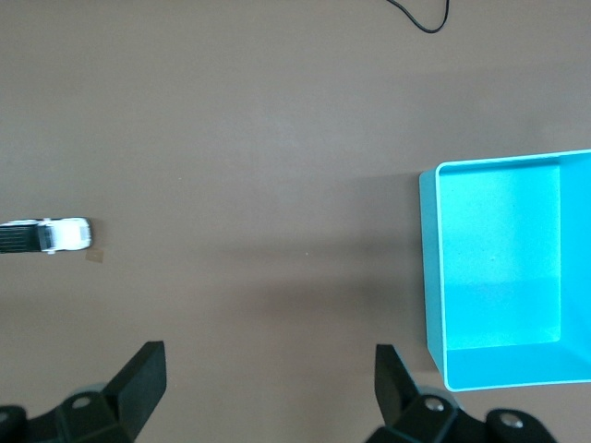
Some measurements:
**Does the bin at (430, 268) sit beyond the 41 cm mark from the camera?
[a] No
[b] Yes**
b

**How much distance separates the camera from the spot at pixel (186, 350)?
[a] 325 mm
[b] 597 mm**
b

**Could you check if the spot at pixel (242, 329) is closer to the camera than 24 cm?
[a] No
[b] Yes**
a

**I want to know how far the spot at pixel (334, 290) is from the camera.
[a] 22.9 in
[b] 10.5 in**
a

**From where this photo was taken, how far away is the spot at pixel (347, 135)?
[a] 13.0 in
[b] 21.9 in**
b

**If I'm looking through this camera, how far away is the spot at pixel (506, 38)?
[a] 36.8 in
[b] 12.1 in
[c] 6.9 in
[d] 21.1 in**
d

